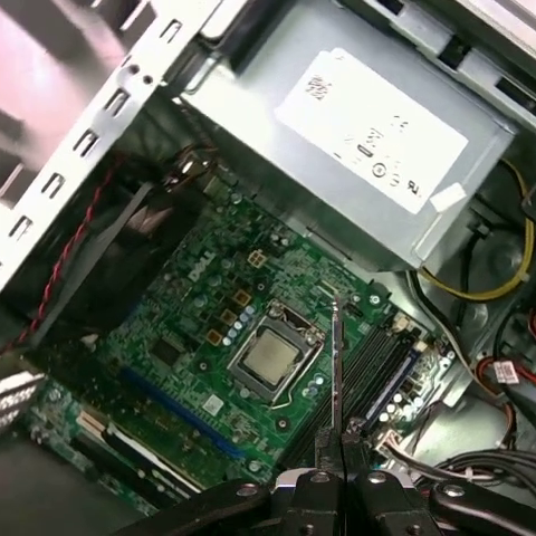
Give me the range from the camera to the CPU socket at (285, 343). Reply in plain English. Answer: I'd say 13.2 inches.
Determine whether the CPU socket at (285, 343) is narrower than 1.3 inches. Answer yes or no. Answer: No
What's the 3D distance the CPU socket at (285, 343) to the green motherboard at (213, 374)? Reply in plain English. Answer: My estimate is 2.4 inches.
